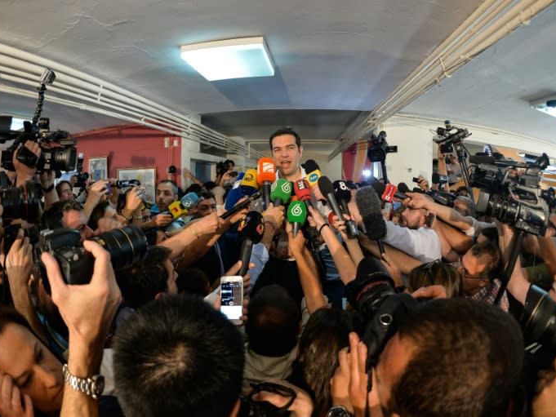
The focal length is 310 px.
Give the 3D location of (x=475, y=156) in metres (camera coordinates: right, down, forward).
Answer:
(0.88, -0.23, 1.41)

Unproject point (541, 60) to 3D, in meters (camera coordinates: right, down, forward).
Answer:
(2.82, -1.58, 3.38)

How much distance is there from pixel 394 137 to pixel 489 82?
1.91 m

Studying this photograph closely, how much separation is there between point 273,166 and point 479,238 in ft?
4.23

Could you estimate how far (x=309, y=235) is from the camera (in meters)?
1.90

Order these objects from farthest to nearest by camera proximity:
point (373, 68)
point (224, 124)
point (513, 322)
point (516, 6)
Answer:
1. point (224, 124)
2. point (373, 68)
3. point (516, 6)
4. point (513, 322)

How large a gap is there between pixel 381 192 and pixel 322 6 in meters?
1.55

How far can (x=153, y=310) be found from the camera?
0.65 meters

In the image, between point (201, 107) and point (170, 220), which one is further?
point (201, 107)

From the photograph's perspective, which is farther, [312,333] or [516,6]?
[516,6]

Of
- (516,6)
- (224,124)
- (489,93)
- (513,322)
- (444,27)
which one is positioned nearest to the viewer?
(513,322)

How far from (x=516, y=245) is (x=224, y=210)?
155 cm

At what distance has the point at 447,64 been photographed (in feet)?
9.58

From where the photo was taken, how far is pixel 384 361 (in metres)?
0.70

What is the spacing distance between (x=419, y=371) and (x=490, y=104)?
5.66 metres

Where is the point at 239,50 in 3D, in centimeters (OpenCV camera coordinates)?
(-38, -155, 308)

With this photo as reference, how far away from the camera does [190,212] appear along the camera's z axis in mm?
3051

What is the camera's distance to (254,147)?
9831mm

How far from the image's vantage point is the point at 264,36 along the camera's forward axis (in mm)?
3011

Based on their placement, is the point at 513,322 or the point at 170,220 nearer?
the point at 513,322

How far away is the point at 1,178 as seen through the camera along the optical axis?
5.60ft

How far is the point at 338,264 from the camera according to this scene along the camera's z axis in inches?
58.3

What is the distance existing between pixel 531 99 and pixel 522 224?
4691mm
